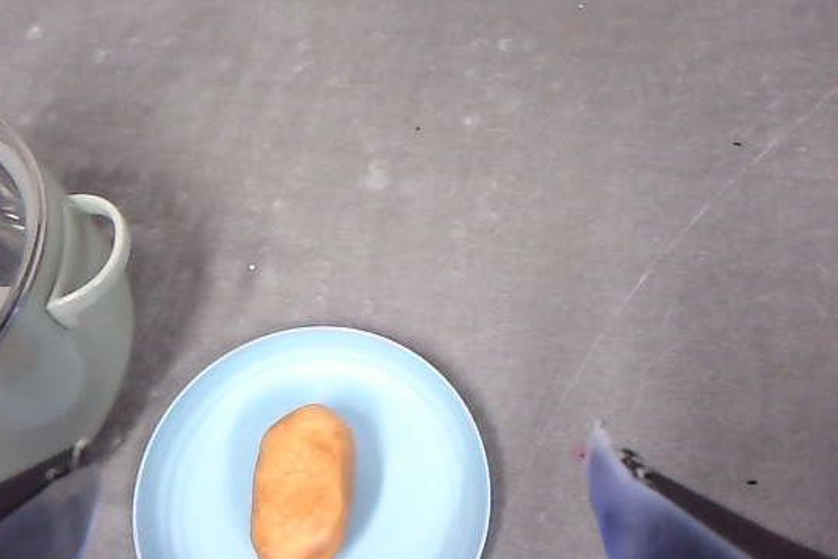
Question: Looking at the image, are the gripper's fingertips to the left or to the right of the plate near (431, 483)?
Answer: Left.

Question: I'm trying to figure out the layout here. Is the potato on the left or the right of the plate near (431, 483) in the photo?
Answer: Left.

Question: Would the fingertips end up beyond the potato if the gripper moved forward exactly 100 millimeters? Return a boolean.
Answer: False

